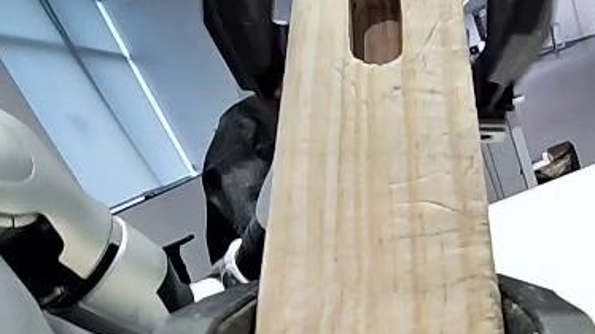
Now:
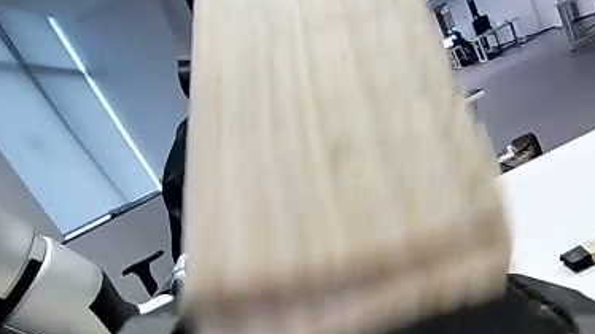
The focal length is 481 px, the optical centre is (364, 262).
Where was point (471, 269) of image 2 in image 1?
moved
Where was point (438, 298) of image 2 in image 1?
moved
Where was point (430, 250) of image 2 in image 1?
moved
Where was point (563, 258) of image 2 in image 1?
out of view
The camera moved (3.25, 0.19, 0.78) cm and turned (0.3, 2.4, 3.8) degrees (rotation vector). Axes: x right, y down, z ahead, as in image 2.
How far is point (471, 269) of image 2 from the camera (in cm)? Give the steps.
Match in image 1: it moved, so can't triangulate
Depth ≈ 8.2 cm
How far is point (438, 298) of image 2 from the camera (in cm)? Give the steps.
Match in image 1: it moved, so can't triangulate
Depth ≈ 8.1 cm
